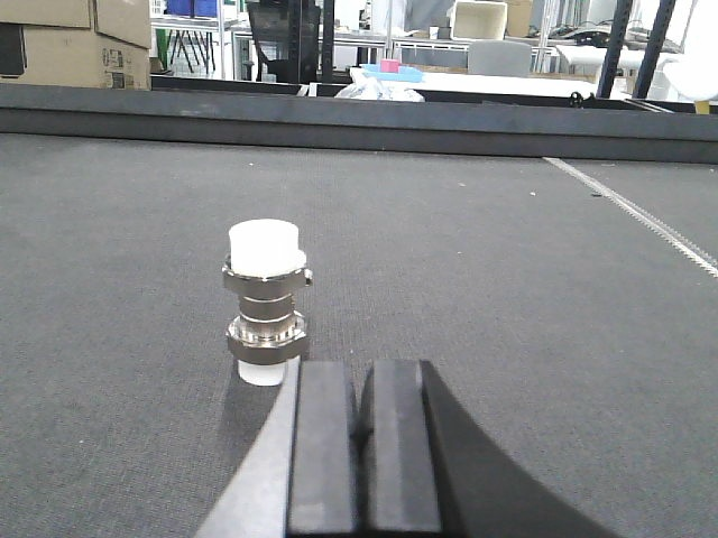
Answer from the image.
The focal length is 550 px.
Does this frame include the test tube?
No.
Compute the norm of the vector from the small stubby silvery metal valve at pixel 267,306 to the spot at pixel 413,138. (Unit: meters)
0.631
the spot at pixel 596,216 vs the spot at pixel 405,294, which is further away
spot at pixel 596,216
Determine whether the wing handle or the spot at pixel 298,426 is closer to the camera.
Can't see any wing handle.
